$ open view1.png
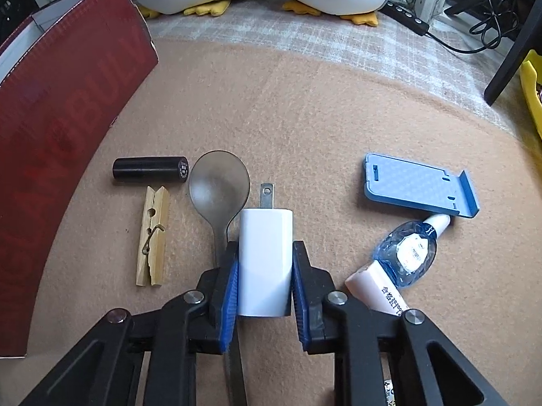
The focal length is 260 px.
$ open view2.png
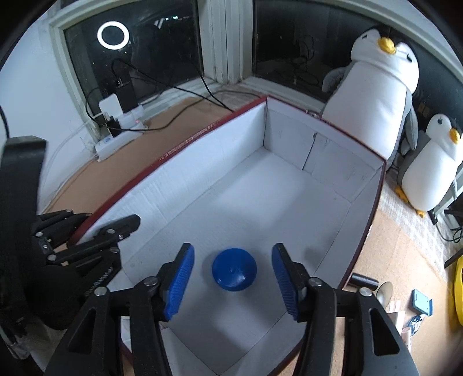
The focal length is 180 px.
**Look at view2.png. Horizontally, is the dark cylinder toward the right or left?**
Right.

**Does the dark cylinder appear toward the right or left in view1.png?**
Left.

